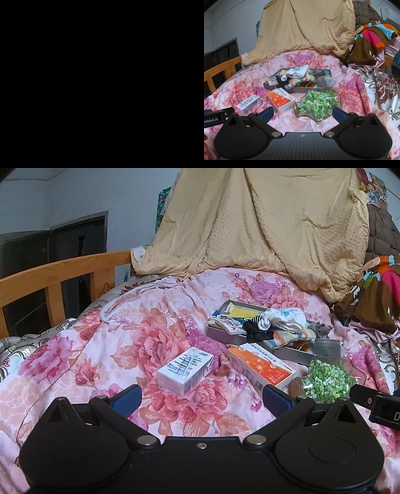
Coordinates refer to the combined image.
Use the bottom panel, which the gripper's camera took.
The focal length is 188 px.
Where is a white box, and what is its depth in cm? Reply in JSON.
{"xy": [186, 370], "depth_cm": 31.0}
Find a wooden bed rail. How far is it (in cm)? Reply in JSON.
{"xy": [57, 275], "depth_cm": 35.2}
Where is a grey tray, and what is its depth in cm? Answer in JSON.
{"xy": [322, 354], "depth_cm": 38.6}
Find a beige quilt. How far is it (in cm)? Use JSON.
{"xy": [262, 225], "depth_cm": 80.8}
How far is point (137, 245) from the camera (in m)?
1.236
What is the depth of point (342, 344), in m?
0.497
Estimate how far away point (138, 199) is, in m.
1.067
